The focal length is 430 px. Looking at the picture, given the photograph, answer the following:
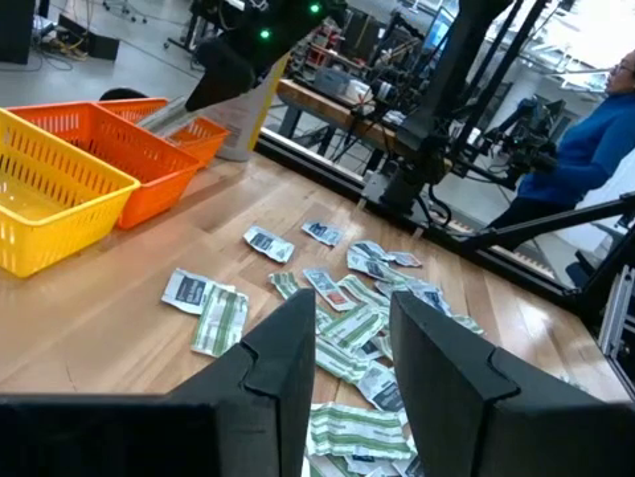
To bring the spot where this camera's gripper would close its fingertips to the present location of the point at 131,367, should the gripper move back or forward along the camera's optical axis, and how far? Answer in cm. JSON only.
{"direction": "forward", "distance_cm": 16.3}

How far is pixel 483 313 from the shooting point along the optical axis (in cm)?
57.9

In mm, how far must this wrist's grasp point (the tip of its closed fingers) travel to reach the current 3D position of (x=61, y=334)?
242

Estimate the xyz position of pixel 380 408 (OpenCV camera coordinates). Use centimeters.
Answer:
(4.9, 13.3, 33.3)

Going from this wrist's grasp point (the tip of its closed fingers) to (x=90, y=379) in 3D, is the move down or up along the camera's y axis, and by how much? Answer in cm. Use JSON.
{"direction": "down", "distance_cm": 6.4}

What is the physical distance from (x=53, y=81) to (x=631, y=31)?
4705 millimetres

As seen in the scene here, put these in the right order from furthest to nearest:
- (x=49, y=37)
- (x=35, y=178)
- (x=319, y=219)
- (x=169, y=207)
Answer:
(x=49, y=37) > (x=319, y=219) > (x=169, y=207) > (x=35, y=178)

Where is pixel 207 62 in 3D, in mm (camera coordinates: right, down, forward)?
(-111, -177, 432)

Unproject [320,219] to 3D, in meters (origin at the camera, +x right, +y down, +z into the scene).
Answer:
(0.005, -0.028, 0.626)

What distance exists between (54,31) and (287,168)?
4.057 metres

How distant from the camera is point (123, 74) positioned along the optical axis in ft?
13.654

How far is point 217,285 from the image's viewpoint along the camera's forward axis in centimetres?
38.0

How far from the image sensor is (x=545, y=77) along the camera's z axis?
11.409 ft

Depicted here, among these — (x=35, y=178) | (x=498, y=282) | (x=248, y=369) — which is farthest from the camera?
(x=498, y=282)

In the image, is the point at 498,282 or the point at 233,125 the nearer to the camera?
the point at 233,125

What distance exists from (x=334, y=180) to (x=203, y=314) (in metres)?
0.472

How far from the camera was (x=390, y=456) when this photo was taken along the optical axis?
0.954 ft

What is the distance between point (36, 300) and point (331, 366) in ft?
0.723

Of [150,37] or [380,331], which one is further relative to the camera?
[150,37]

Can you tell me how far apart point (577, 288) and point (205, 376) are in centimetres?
82.7

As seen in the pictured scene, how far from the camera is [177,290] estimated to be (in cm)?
35.5

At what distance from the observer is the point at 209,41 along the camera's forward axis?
429mm

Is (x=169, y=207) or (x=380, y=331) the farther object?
(x=169, y=207)

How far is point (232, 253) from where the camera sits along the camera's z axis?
0.443 m

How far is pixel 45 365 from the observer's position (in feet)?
0.818

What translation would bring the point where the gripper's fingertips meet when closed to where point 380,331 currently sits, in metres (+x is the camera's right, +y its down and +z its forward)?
(0.051, 0.070, 0.306)

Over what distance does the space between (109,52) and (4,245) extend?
4.954 metres
